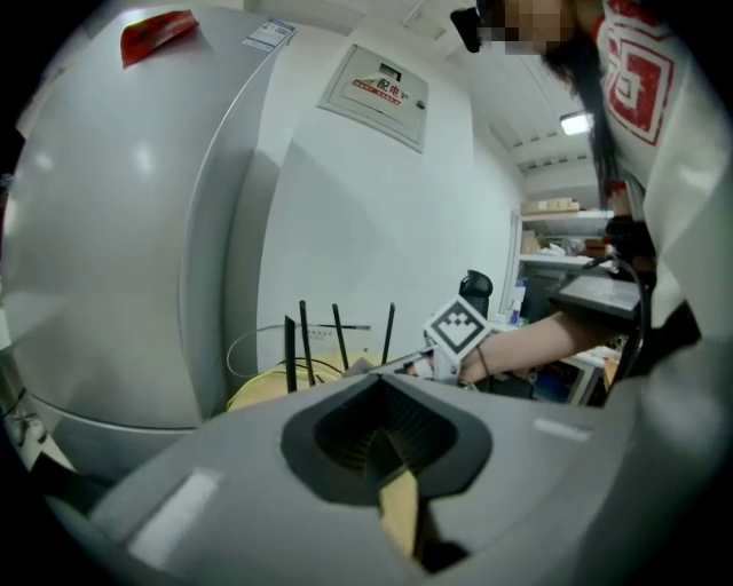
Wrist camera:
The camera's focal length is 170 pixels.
How much further away from here is pixel (402,176) than pixel (288,340)?
Just about 41.8 cm.
What's the length of the vector from pixel (290,148) to pixel (322,213)?
It's about 25.0 cm.
depth of pixel (236,335)
It's roughly 60.8 cm from the lens.
Which is the more faraway one, pixel (290,148) or pixel (258,235)?
The farther one is pixel (258,235).
For the log: distance between pixel (258,235) and pixel (402,176)?
Roughly 61.9 cm in a straight line.
